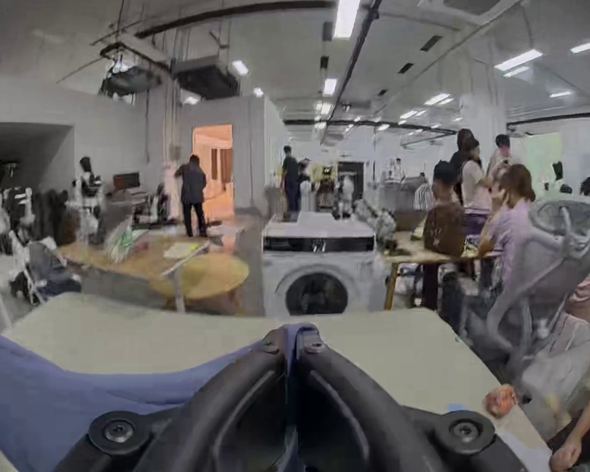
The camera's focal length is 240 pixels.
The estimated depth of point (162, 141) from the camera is 499.2 cm.
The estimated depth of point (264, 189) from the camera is 594.6 cm.
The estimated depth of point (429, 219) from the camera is 118.8 cm.
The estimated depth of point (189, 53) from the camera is 472.1 cm.
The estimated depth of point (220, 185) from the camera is 591.3 cm.
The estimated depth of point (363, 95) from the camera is 703.9 cm.
